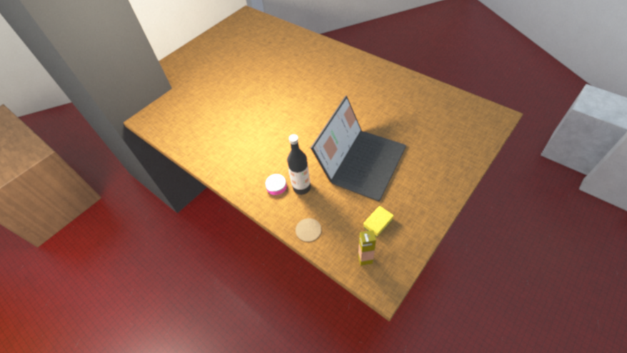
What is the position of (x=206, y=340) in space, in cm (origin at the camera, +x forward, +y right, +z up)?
(193.8, -58.1, -88.7)

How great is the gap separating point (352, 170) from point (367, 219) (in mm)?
250

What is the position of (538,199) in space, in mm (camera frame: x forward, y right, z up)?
(2304, 1451, -145)

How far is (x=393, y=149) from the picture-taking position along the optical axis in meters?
1.55

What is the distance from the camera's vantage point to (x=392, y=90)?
1791 millimetres

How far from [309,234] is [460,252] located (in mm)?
1207

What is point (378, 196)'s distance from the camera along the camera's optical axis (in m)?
1.41

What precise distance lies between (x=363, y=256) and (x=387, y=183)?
14.53 inches

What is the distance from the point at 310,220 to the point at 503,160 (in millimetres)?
1771

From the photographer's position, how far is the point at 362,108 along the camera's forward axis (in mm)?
1728

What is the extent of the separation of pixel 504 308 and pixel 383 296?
112.4 cm

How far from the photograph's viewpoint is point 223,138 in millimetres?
1676

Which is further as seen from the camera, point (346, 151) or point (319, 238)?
point (346, 151)

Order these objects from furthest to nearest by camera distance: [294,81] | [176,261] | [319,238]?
1. [176,261]
2. [294,81]
3. [319,238]

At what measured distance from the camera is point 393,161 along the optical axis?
151.0cm

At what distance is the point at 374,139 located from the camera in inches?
62.56

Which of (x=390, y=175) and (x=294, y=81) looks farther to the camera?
(x=294, y=81)

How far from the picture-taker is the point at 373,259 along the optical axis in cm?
123.4

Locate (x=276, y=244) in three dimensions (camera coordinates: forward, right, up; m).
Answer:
(2.248, -0.235, -0.424)

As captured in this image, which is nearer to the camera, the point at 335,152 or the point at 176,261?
the point at 335,152

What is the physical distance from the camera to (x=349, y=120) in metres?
1.54

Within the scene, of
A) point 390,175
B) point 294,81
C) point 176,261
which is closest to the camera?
point 390,175

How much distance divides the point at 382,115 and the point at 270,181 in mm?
633
